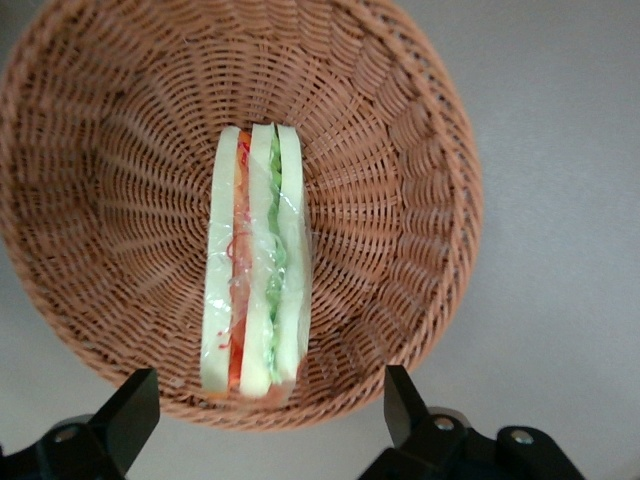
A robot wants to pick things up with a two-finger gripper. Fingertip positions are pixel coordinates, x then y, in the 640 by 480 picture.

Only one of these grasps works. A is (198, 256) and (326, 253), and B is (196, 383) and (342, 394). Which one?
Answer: A

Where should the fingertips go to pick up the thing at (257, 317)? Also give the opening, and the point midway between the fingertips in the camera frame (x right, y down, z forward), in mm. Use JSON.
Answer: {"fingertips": [[198, 282], [327, 272]], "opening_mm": 68, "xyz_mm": [-31, 16, 196]}

